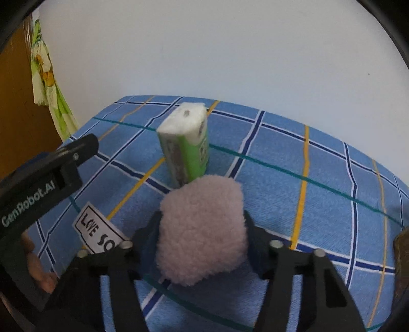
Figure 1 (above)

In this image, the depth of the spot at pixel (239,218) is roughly 10.2 cm.
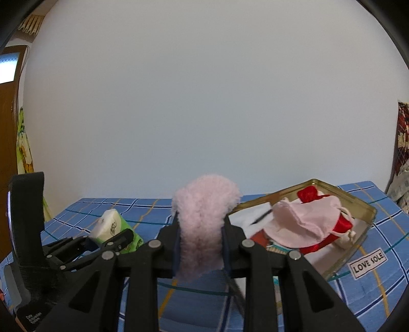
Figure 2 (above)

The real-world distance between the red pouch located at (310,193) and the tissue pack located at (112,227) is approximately 28.0 cm.
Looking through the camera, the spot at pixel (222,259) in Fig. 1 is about 9.0 cm away.
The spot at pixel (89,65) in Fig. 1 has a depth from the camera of 32.8 cm.
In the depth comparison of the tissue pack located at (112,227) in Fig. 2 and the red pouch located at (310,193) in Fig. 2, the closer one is the tissue pack.
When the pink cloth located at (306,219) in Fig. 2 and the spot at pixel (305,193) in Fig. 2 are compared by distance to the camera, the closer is the pink cloth located at (306,219) in Fig. 2.
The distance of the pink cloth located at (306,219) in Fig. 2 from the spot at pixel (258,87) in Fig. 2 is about 29.6 cm.
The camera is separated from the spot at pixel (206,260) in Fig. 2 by 9.1 cm.
